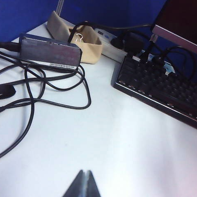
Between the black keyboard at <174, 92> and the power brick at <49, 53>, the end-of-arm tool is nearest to the power brick.
